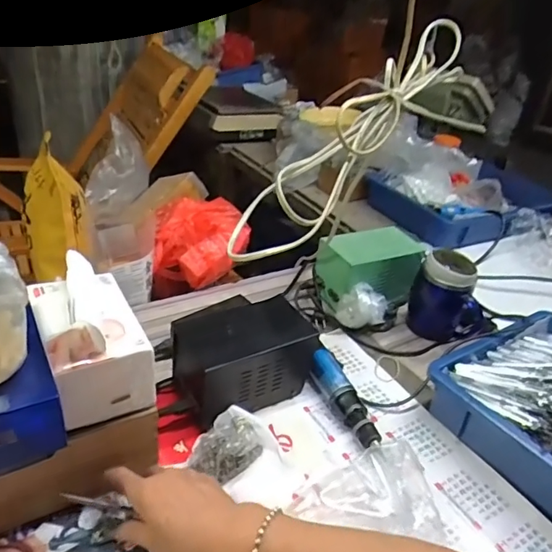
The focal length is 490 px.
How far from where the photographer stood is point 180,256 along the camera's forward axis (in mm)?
837

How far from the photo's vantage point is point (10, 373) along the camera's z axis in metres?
0.378

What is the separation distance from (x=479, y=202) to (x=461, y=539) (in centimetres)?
105.9

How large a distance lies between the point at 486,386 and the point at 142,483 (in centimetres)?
42.8

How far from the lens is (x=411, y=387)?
2.324ft

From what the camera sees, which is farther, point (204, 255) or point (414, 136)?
point (414, 136)

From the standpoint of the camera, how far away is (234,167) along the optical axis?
1610 mm

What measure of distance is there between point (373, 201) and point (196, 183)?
495mm

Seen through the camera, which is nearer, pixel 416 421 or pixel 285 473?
pixel 285 473

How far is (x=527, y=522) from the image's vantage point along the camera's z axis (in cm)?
53.7

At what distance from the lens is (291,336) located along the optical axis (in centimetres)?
62.5

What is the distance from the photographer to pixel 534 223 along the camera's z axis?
1.111 m

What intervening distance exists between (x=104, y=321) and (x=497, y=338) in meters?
0.546

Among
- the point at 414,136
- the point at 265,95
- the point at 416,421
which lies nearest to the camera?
the point at 416,421

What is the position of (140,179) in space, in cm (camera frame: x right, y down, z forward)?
(-28.5, -20.2, 103.6)

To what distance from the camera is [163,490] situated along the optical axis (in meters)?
0.423

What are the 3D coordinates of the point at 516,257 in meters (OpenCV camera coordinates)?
(0.583, -0.044, 1.195)

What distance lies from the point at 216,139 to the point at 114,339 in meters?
1.262

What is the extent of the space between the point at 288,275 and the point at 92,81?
1234mm

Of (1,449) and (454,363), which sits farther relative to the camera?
(454,363)

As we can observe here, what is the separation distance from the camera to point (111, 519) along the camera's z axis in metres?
0.485

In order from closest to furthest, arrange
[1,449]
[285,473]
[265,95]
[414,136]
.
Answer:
1. [1,449]
2. [285,473]
3. [414,136]
4. [265,95]

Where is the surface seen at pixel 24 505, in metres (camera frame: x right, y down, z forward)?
(-0.235, 0.214, 0.460)
